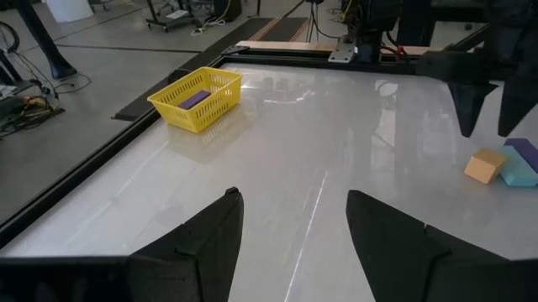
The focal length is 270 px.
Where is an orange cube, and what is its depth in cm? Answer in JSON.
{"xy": [485, 164], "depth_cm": 32.9}
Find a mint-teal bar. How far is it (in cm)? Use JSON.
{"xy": [519, 173], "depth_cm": 32.8}
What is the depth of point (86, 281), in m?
0.035
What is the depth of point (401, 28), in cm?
90.7
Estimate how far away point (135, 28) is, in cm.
437.5
